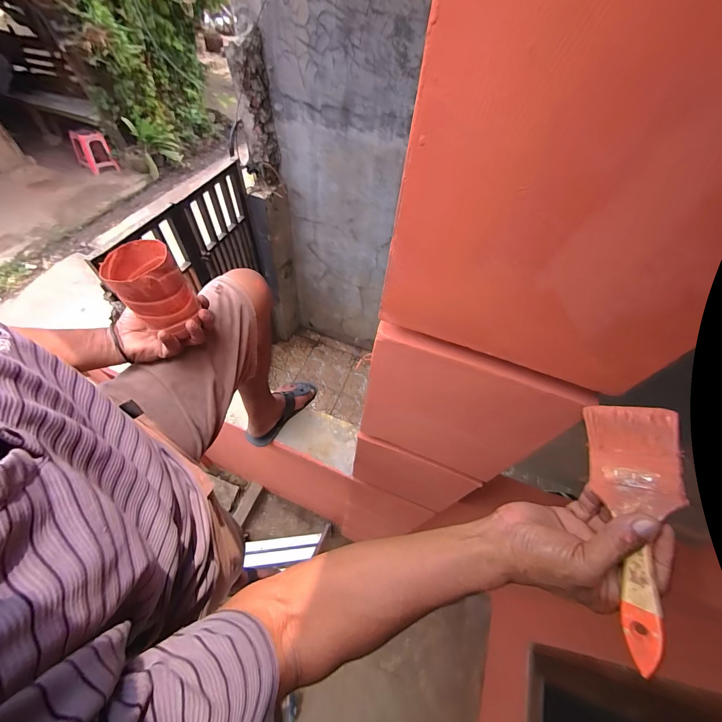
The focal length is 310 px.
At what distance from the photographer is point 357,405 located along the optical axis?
8.219 feet

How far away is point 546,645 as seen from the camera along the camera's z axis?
1446 mm

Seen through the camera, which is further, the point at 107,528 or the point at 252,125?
the point at 252,125

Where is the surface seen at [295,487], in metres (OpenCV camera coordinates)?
(-0.404, 0.774, 1.913)

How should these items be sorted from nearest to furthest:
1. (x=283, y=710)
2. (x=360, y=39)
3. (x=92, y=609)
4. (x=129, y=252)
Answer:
(x=92, y=609)
(x=129, y=252)
(x=360, y=39)
(x=283, y=710)

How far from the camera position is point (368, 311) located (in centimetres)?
230.5

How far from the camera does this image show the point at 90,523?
0.708ft

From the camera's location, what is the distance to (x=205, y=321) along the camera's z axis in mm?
504

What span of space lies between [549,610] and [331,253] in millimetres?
2410

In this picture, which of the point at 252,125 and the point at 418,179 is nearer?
the point at 418,179

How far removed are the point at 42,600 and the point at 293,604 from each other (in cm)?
20.7

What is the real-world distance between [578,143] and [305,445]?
0.940 metres

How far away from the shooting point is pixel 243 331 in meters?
0.595

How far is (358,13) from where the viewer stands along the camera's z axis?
1249 mm

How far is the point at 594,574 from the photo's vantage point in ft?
0.844

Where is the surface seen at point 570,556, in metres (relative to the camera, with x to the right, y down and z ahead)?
(0.180, 0.168, 0.268)

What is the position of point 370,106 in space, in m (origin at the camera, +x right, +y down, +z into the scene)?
(0.047, -1.200, 1.471)

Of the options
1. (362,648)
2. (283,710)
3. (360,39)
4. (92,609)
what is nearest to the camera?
(92,609)

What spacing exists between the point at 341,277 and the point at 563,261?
2.174 meters

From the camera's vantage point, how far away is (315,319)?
2884 mm

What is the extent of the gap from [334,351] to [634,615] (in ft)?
8.758

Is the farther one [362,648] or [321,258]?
[321,258]

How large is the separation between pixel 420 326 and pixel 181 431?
0.434 metres
